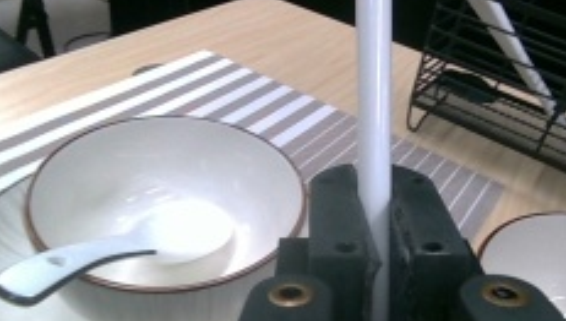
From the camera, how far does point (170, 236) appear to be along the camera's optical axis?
9.71 inches

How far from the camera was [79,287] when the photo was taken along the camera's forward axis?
188 mm

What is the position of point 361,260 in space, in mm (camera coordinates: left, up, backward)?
(-12, -15, -77)

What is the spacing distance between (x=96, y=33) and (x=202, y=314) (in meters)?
1.92

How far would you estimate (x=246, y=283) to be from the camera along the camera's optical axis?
19.8cm

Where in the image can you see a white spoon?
(109, 256)

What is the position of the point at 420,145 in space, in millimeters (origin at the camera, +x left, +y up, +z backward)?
(-111, 12, -423)

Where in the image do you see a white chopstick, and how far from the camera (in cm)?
[373, 30], 9.3 cm

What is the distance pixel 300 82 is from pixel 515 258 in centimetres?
30.5

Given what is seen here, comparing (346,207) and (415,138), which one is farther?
(415,138)

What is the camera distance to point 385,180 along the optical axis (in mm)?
94

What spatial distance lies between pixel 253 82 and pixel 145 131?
215 millimetres

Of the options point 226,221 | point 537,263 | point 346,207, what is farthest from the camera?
point 226,221

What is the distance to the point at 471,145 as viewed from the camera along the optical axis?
1.419ft

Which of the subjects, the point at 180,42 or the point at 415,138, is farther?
the point at 180,42

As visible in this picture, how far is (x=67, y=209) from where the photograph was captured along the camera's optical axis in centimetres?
23.7

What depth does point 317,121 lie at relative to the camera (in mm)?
434

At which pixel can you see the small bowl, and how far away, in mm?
(165, 207), 270 mm

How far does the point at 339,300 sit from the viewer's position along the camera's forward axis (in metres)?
0.08

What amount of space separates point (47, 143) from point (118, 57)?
0.14 metres
